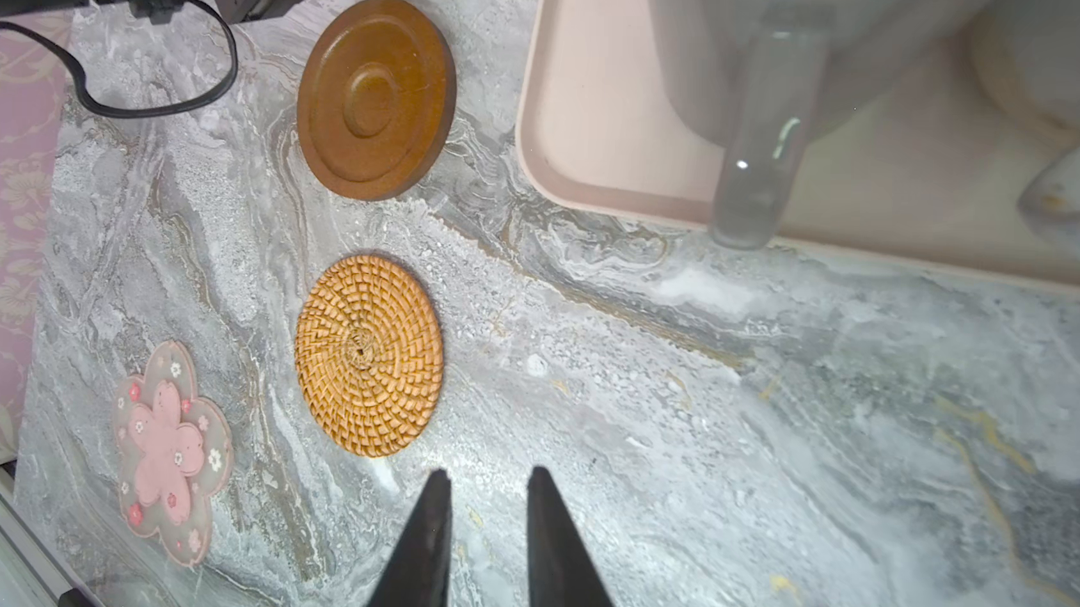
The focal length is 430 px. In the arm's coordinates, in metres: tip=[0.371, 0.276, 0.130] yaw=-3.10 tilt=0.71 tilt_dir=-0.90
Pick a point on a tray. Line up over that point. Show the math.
Tray: pixel (911, 183)
Where the gripper would land: (594, 385)
Gap right in the picture ≈ 0.112 m
Gap up in the picture ≈ 0.075 m
Picture right, in the arm's axes = (cos(yaw), sin(yaw)) = (cos(-3.10), sin(-3.10)) = (-0.999, -0.042)
Picture up, in the arm's axes = (-sin(yaw), cos(yaw)) = (0.042, -0.999)
Move = gap right × picture right + gap up × picture up = 0.112 × (-0.999, -0.042) + 0.075 × (0.042, -0.999) = (-0.109, -0.080) m
New position = tip + move = (0.371, 0.276) + (-0.109, -0.080) = (0.262, 0.196) m
Length of the move = √((-0.109)² + (-0.080)²) = 0.135 m
Lined up before moving (within 0.02 m)? 0.135 ≥ 0.02, so no
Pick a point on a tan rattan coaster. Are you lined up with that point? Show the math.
Tan rattan coaster: pixel (369, 350)
Where the gripper would land: (594, 385)
Gap right in the picture ≈ -0.129 m
Gap up in the picture ≈ 0.007 m
Picture right, in the arm's axes = (cos(yaw), sin(yaw)) = (cos(-3.10), sin(-3.10)) = (-0.999, -0.042)
Picture up, in the arm's axes = (-sin(yaw), cos(yaw)) = (0.042, -0.999)
Move = gap right × picture right + gap up × picture up = -0.129 × (-0.999, -0.042) + 0.007 × (0.042, -0.999) = (0.129, -0.002) m
New position = tip + move = (0.371, 0.276) + (0.129, -0.002) = (0.500, 0.274) m
Length of the move = √(0.129² + (-0.002)²) = 0.129 m
Lined up (within 0.02 m)? 0.129 ≥ 0.02, so no
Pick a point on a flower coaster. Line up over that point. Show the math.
Flower coaster: pixel (169, 428)
Where the gripper would land: (594, 385)
Gap right in the picture ≈ -0.330 m
Gap up in the picture ≈ -0.060 m
Picture right, in the arm's axes = (cos(yaw), sin(yaw)) = (cos(-3.10), sin(-3.10)) = (-0.999, -0.042)
Picture up, in the arm's axes = (-sin(yaw), cos(yaw)) = (0.042, -0.999)
Move = gap right × picture right + gap up × picture up = -0.330 × (-0.999, -0.042) + (-0.060) × (0.042, -0.999) = (0.327, 0.074) m
New position = tip + move = (0.371, 0.276) + (0.327, 0.074) = (0.698, 0.350) m
Length of the move = √(0.327² + 0.074²) = 0.335 m
Lined up before moving (within 0.02 m)? 0.335 ≥ 0.02, so no
